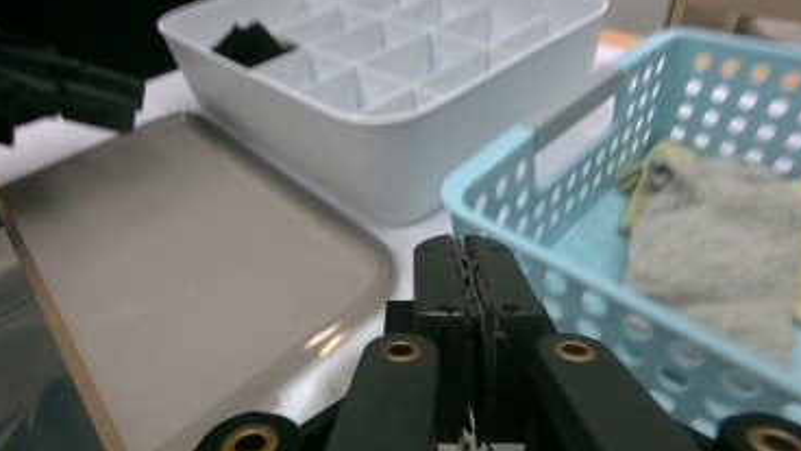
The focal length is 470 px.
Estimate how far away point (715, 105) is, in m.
0.279
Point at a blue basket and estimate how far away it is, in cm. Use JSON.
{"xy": [738, 96], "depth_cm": 26.8}
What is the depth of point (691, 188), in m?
0.250
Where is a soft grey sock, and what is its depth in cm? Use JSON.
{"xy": [717, 227], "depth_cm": 23.4}
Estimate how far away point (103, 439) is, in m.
0.211
